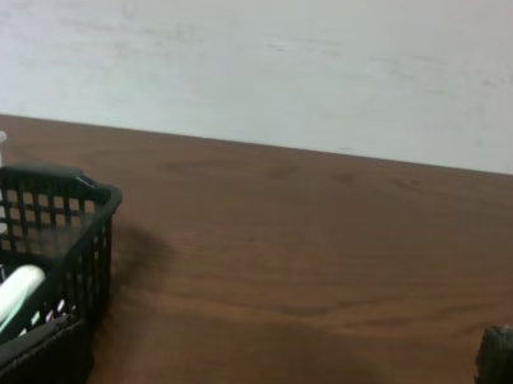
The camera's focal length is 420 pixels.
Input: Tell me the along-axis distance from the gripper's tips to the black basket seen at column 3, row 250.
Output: 209 millimeters.
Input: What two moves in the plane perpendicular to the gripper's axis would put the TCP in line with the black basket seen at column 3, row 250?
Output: 223 millimeters to the left, then 100 millimeters down.
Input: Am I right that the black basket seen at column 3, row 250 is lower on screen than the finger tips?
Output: No.
